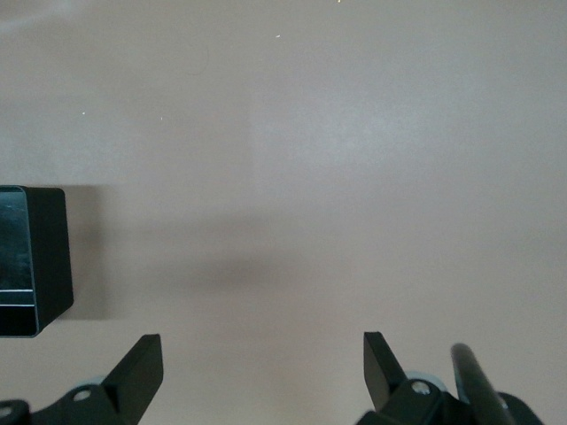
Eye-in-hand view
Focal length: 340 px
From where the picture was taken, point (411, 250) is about 60 centimetres away.
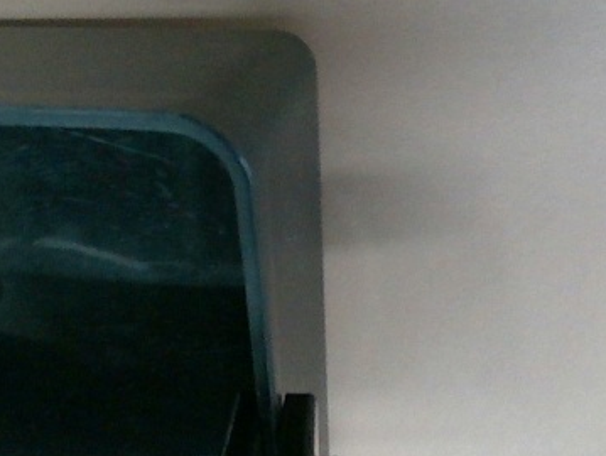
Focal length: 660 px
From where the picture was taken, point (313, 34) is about 22 centimetres away.
